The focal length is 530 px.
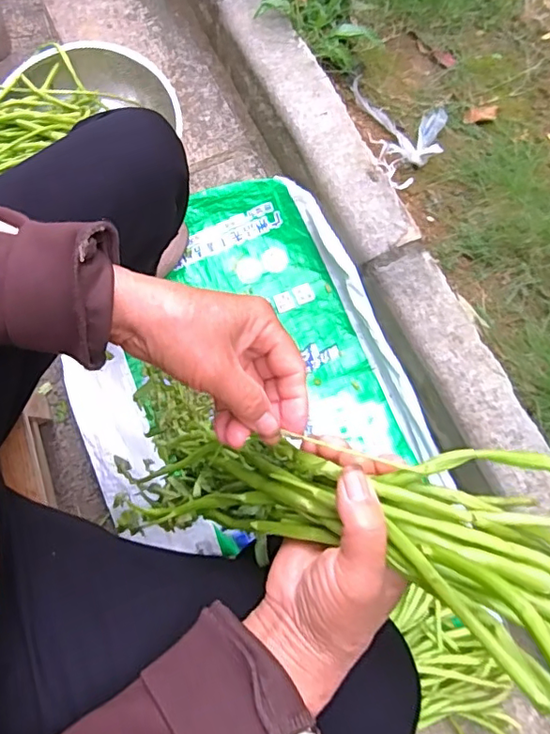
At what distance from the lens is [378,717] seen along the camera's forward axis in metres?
0.413

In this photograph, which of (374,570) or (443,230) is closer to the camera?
(374,570)

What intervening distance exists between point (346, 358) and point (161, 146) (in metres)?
0.544

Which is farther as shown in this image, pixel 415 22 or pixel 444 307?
pixel 415 22

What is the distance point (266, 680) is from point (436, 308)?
578 mm

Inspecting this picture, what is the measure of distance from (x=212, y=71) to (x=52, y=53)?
30.4cm

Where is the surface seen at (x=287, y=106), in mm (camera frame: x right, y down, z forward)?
(21, -416, 784)

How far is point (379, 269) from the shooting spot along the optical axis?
79.4cm

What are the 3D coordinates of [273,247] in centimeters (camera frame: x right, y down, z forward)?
(-0.7, -20.6, 86.1)

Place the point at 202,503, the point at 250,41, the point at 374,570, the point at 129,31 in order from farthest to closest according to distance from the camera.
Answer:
the point at 129,31 > the point at 250,41 > the point at 202,503 > the point at 374,570

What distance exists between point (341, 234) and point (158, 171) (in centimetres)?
44.2

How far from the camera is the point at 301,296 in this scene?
0.871 m

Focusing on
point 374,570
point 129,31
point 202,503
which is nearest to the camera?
point 374,570

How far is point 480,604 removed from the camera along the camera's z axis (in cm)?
30.4

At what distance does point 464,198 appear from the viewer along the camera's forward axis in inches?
35.20

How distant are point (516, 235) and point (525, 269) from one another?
62 mm

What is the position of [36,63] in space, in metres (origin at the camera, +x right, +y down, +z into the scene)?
(-0.386, -0.496, 0.722)

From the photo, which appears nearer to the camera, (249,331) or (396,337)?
(249,331)

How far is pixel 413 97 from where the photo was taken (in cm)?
92.2

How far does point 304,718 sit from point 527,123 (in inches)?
38.50

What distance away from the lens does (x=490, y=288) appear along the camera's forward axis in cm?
89.6

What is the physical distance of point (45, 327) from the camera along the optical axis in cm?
28.4

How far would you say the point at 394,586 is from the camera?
0.341 m
